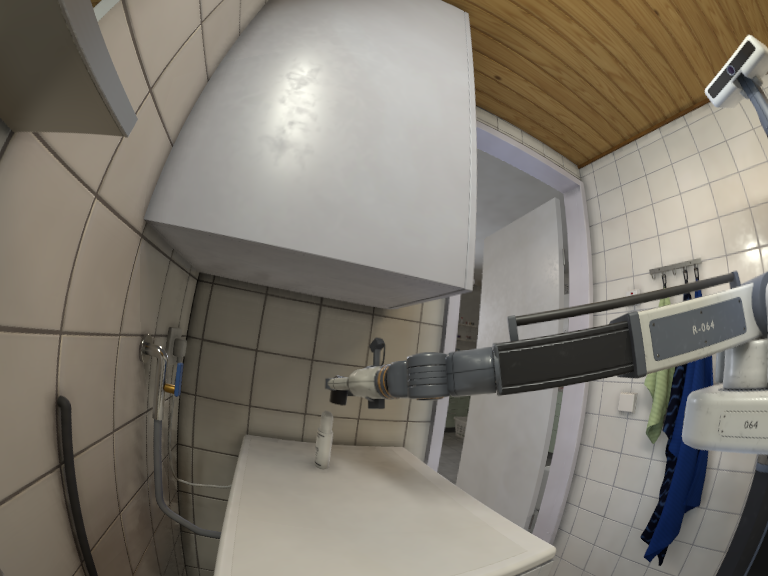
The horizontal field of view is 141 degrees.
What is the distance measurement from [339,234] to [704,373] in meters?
1.245

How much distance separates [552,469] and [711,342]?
1234mm

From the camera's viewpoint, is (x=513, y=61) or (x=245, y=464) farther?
(x=513, y=61)

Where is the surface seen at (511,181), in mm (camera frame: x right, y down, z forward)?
(992, -829, 2186)

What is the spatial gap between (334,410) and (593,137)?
160.3 cm

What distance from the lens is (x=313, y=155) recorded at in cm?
45.7

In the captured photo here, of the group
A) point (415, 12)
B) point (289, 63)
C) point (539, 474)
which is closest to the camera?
point (289, 63)

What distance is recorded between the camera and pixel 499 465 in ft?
4.947

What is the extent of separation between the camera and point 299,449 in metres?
0.675

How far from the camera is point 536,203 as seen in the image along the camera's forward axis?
241.6cm

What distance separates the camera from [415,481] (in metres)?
0.575

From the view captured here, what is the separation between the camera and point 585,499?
94.9 centimetres

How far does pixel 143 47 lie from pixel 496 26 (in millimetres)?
1065

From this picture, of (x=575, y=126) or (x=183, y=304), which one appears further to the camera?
(x=575, y=126)

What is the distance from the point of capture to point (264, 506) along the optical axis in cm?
37.3

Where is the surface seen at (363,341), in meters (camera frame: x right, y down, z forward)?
(-0.057, 0.148, 0.852)

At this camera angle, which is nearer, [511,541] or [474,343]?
[511,541]

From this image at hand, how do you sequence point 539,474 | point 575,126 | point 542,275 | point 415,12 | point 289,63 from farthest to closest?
point 542,275
point 539,474
point 575,126
point 415,12
point 289,63

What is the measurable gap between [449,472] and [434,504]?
8.555ft

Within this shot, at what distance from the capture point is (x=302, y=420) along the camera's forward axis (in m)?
0.760

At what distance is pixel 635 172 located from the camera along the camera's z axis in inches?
41.03

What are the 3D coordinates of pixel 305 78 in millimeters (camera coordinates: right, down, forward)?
(-145, -388, 473)

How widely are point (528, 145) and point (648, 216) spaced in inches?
25.52
